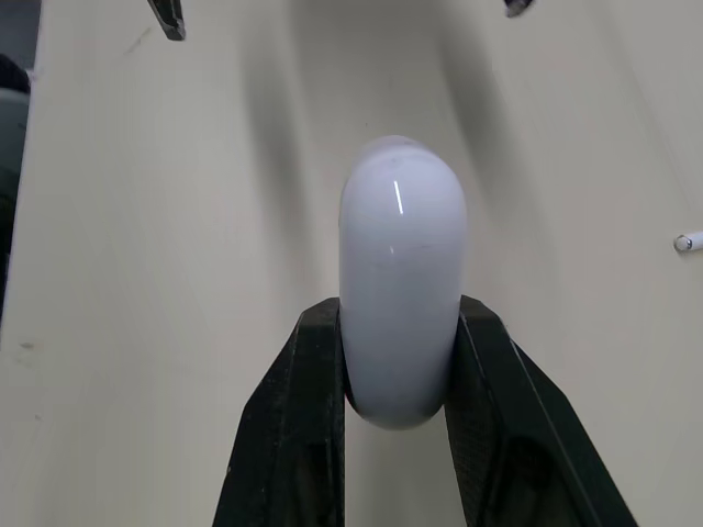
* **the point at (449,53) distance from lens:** 0.191 m.
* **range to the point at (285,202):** 0.170 m.
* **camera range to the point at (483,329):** 0.071 m.
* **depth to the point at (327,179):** 0.174 m.
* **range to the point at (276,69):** 0.187 m.
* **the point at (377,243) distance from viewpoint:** 0.066 m.
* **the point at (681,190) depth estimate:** 0.175 m.
